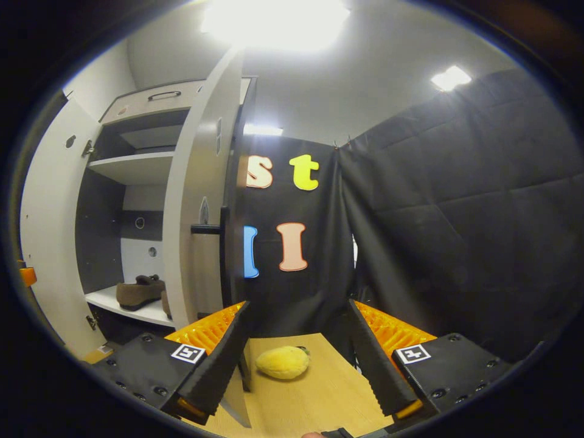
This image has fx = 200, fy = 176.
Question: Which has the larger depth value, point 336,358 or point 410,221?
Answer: Point 410,221, by depth.

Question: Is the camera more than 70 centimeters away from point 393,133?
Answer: Yep.

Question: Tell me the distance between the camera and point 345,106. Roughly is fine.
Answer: 118 centimeters.

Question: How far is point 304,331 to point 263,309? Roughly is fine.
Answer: Roughly 33 centimeters.

